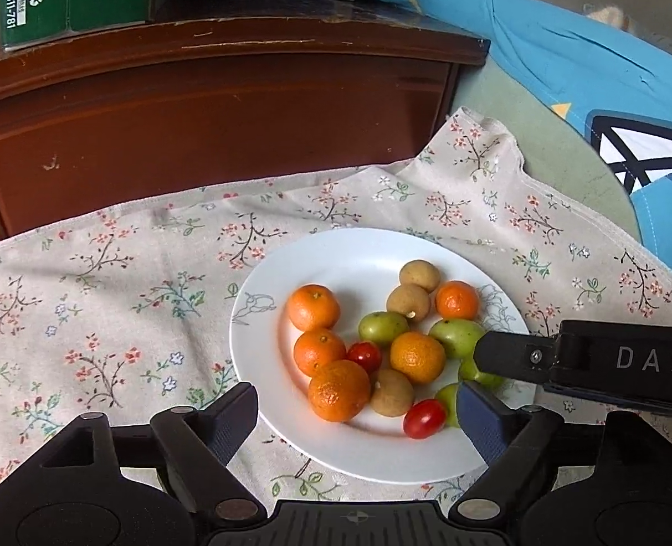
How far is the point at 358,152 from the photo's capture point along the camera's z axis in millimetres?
396

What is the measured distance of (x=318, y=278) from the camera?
0.973 ft

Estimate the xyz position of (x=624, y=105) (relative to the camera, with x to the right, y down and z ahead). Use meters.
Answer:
(0.215, -0.130, 0.238)

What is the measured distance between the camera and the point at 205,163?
33.3cm

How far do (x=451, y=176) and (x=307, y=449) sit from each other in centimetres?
31.4

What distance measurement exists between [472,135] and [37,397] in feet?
1.31

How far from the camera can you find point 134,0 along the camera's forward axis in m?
0.20

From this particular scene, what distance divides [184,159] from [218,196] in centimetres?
4.7

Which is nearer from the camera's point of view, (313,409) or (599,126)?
(313,409)

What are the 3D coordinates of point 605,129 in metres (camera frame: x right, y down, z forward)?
(0.207, -0.115, 0.258)

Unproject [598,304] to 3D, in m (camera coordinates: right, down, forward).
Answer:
(0.220, 0.025, 0.296)

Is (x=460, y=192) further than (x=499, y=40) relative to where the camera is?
Yes

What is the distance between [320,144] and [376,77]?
0.266 feet

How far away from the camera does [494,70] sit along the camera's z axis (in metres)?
0.35

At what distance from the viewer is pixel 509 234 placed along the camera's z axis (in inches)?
14.77

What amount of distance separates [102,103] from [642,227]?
1.343ft

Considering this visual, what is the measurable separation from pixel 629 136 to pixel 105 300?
0.40 metres

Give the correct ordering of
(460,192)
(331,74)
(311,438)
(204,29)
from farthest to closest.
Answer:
(460,192), (331,74), (204,29), (311,438)

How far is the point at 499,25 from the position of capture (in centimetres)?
32.4

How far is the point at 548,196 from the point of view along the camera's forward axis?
30.0cm

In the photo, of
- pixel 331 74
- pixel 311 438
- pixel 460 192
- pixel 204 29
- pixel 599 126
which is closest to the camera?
pixel 311 438

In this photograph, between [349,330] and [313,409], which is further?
[349,330]

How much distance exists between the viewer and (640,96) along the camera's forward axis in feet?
0.73
